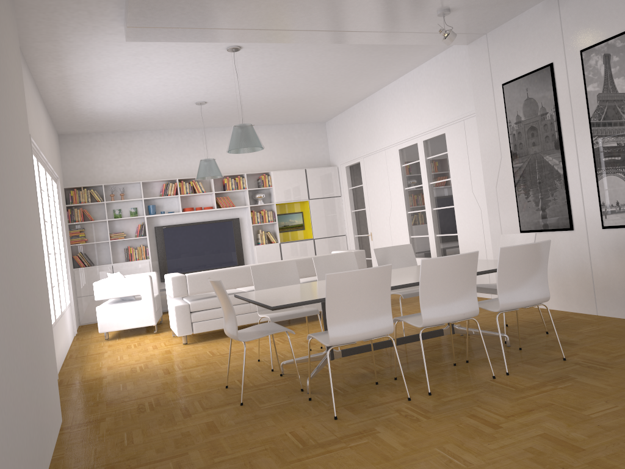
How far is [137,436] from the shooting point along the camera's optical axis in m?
3.56

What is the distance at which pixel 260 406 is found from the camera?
388 centimetres

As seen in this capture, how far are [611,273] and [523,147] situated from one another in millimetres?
1705

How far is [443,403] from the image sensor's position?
3.50 m

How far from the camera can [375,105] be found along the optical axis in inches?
382

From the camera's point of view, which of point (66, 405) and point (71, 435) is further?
point (66, 405)

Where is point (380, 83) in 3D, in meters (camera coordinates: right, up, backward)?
(1.14, 2.34, -9.06)

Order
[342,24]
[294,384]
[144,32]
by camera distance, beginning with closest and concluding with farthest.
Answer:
[294,384] → [144,32] → [342,24]

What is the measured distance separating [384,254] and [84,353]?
3.99 meters

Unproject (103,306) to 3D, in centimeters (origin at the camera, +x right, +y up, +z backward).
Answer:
(-292, -116, -756)

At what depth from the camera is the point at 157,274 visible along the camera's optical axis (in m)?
8.60

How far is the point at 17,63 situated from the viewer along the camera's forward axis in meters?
3.89

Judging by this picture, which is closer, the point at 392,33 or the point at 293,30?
the point at 293,30

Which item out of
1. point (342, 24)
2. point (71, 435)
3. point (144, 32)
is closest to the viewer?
point (71, 435)

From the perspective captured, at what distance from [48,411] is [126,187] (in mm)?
7331

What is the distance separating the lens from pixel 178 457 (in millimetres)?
3125

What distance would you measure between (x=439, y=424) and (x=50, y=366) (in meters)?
2.65

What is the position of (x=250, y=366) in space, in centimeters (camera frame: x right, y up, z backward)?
(-58, -135, -510)

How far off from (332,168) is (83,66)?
5.92 metres

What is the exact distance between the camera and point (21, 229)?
321cm

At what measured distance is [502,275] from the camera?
3.96m

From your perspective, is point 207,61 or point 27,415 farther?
point 207,61

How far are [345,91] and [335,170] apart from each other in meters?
2.43
